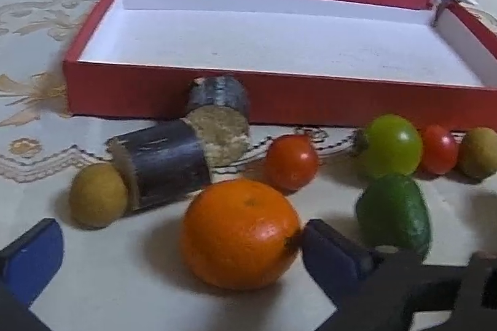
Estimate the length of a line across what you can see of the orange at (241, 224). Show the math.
Real span ≈ 4.0 cm
Opposite edges: (232, 289), (248, 179)
Span in the image = √((248 − 232)² + (289 − 179)²) = 111 px
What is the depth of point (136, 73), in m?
0.24
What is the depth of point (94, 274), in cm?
16.7
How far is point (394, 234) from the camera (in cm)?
16.4
